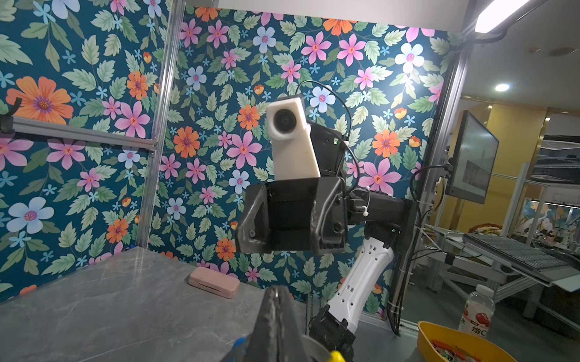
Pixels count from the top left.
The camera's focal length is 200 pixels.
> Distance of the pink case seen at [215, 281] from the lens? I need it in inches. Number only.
26.5
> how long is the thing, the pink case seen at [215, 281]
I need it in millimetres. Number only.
164
